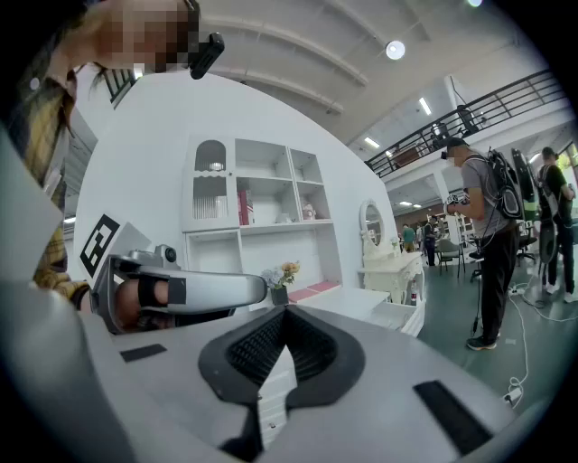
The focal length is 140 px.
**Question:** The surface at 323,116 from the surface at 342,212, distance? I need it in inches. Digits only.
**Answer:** 181.1

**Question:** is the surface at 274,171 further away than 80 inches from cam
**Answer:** No

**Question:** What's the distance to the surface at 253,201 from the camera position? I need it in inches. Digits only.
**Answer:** 39.2

